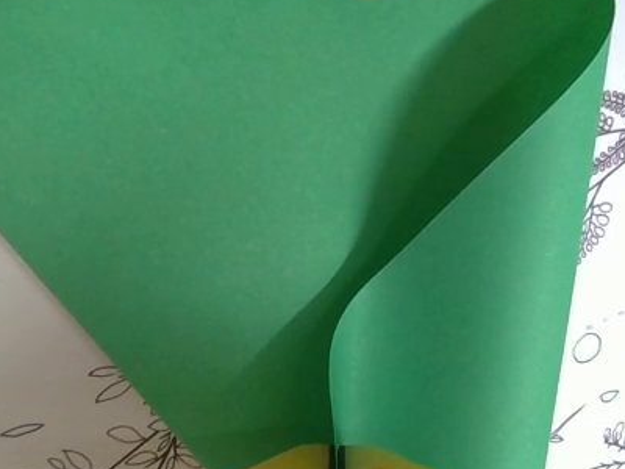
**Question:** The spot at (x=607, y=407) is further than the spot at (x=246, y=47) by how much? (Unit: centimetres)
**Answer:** 2.8 cm

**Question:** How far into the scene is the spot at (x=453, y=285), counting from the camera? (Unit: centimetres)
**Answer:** 9.6 cm

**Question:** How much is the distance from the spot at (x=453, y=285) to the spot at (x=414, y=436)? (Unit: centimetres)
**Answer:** 2.6 cm

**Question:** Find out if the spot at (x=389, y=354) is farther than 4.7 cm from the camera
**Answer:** yes

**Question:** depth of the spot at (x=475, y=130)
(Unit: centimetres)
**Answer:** 9.7 cm

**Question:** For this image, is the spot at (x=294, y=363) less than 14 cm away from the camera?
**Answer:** yes

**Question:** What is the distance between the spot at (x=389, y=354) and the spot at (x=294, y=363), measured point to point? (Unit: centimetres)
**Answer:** 1.5 cm

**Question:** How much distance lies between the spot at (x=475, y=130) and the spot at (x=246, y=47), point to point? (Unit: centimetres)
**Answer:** 3.8 cm

